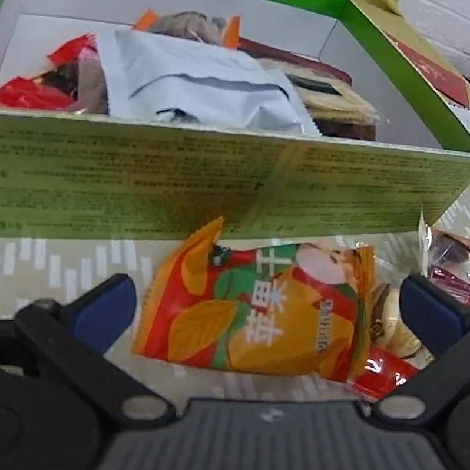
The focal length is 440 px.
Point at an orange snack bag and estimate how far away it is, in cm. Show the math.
Position in the image: (289, 309)
Endpoints: (154, 282), (368, 323)
Size in the image = √((368 − 154)² + (323 − 282)²) = 218 px
True size ≈ 9.1 cm
Distance = focal length × true size ÷ size in the image = 440 × 9.1 ÷ 218 = 18.4 cm
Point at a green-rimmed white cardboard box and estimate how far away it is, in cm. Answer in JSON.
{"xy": [24, 173], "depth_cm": 14.3}
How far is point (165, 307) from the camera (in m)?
0.172
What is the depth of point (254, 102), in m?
0.191
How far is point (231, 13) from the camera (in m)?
0.349
